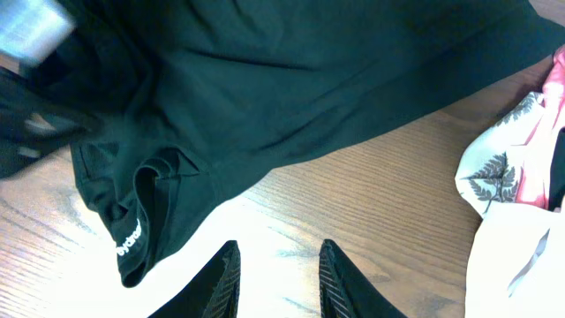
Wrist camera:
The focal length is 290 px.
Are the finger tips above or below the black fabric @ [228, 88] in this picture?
Below
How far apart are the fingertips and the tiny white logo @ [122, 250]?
26.9 cm
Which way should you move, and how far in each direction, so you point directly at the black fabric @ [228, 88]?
5.8 cm to the left; 1.0 cm up
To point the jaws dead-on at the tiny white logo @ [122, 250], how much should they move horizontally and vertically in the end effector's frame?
16.6 cm to the left; 14.1 cm down
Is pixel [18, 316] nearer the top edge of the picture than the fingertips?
No
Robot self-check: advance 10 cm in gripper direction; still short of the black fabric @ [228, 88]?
Yes
